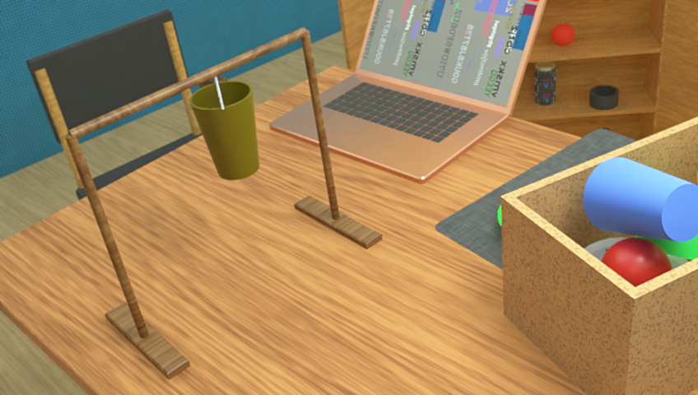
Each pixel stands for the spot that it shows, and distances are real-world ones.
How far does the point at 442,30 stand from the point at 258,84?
8.062ft

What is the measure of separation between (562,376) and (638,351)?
5.25 inches

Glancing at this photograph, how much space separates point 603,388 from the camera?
78.3cm

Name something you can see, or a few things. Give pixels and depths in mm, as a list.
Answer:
- cup (640, 202): 769 mm

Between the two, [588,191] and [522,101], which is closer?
[588,191]

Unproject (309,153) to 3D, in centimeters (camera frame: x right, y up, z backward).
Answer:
(-6.6, 7.4, -131.6)

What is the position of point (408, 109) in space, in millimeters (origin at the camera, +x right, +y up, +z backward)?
(104, 153, -1373)

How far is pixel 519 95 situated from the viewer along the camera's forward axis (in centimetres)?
284.3

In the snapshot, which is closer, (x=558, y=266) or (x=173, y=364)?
(x=558, y=266)

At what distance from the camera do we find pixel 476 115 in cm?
132.6

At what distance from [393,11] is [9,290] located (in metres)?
0.83

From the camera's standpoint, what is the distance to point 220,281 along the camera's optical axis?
1058mm

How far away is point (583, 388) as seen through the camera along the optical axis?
819 millimetres

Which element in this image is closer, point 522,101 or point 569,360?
point 569,360

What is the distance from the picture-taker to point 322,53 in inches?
157.37

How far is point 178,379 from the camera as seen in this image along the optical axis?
2.999 ft

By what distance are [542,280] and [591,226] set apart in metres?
0.13

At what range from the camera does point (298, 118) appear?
1.40 metres
